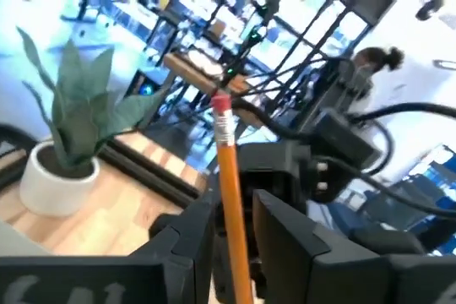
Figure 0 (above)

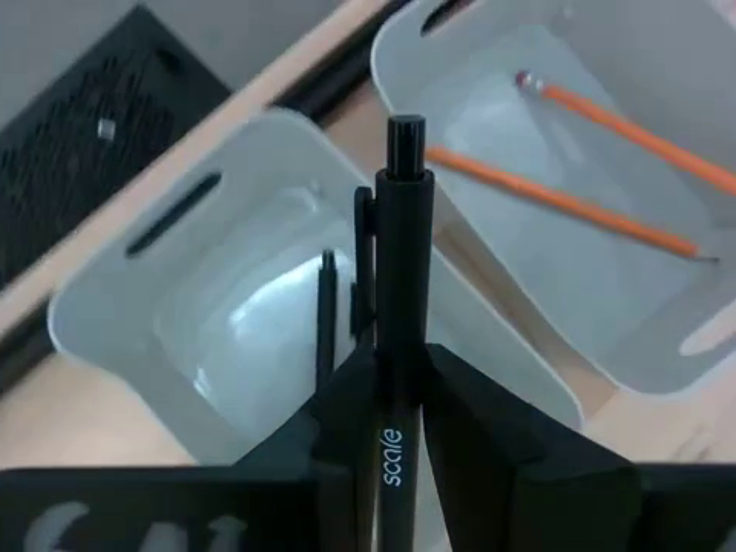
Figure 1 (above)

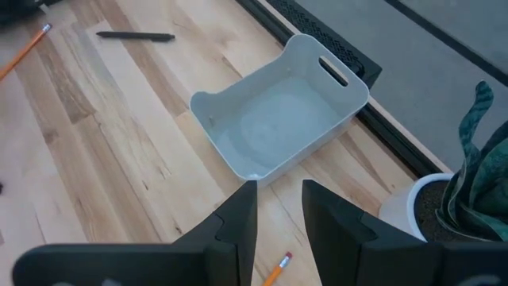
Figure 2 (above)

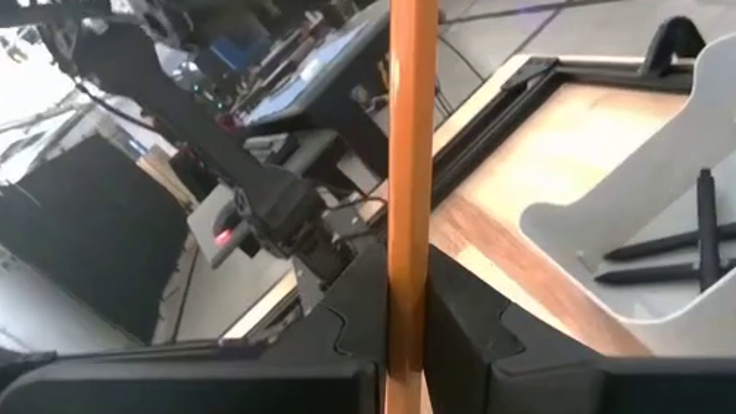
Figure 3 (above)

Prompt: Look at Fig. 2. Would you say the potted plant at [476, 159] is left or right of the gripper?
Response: Right.

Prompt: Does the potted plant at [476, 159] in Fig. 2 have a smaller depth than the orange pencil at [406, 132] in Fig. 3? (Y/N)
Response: N.

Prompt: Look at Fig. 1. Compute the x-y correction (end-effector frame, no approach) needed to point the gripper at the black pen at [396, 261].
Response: Left by 0 cm, up by 3 cm.

